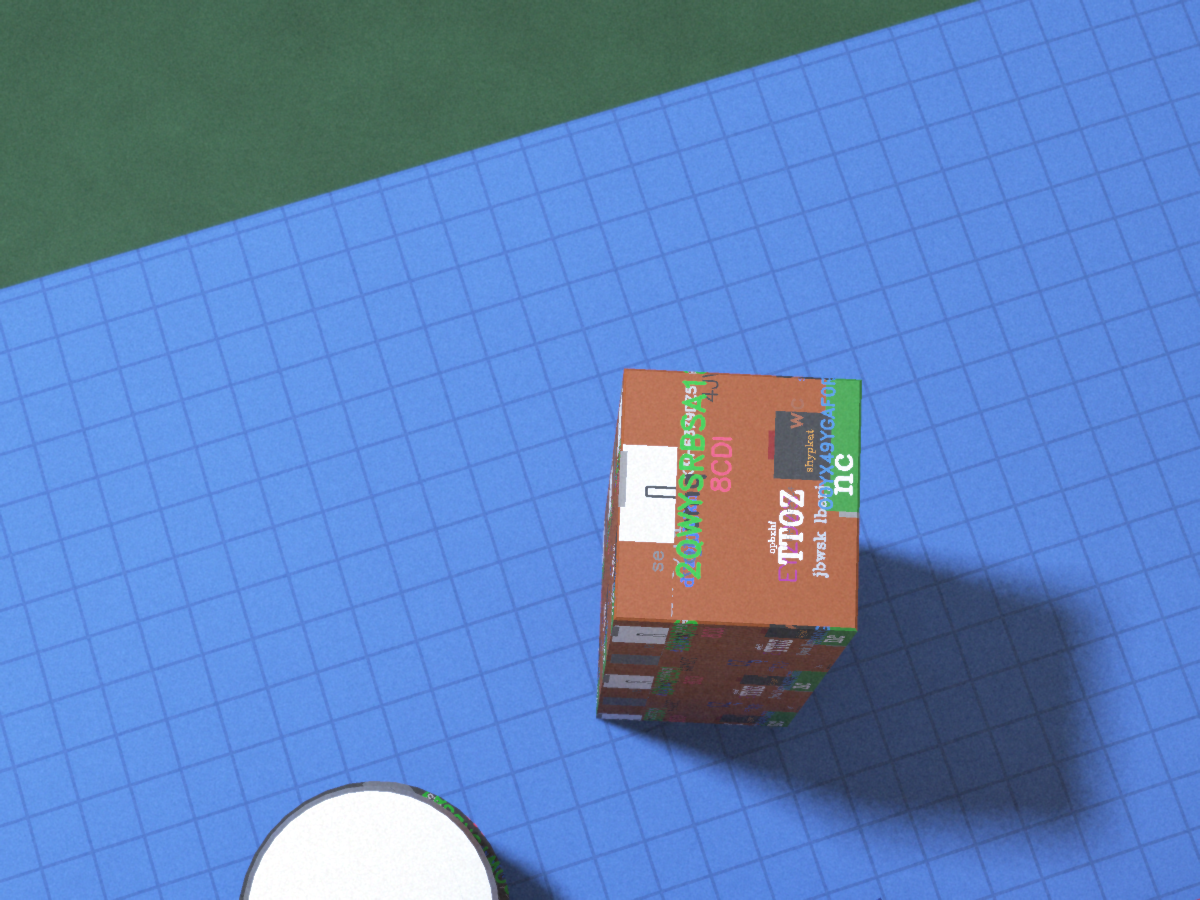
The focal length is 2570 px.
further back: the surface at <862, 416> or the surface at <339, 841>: the surface at <862, 416>
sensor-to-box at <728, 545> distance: 730 mm
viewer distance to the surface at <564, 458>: 947 mm
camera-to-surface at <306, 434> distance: 947 mm
